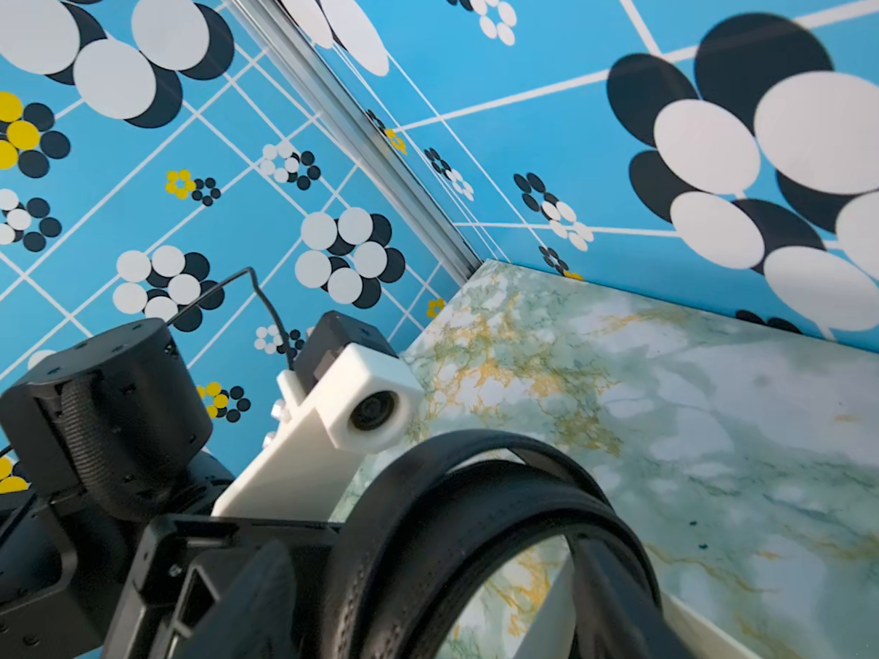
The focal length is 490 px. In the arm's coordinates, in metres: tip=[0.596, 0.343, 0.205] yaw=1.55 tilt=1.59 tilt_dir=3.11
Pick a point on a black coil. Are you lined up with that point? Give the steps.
Black coil: at (373, 584)
Spot straight below the gripper: below the picture
Gap right in the picture ≈ -0.026 m
Gap up in the picture ≈ 0.018 m
Picture right, in the arm's axes = (cos(yaw), sin(yaw)) = (cos(1.55), sin(1.55)) = (0.021, 1.000)
Picture up, in the arm's axes = (-sin(yaw), cos(yaw)) = (-1.000, 0.021)
Move = gap right * picture right + gap up * picture up = -0.026 * (0.021, 1.000) + 0.018 * (-1.000, 0.021) = (-0.019, -0.026) m
New position = tip + move = (0.596, 0.343) + (-0.019, -0.026) = (0.577, 0.317) m
Length of the move = sqrt((-0.019)^2 + (-0.026)^2) = 0.032 m
Lined up (within 0.02 m)? 0.032 >= 0.02, so no
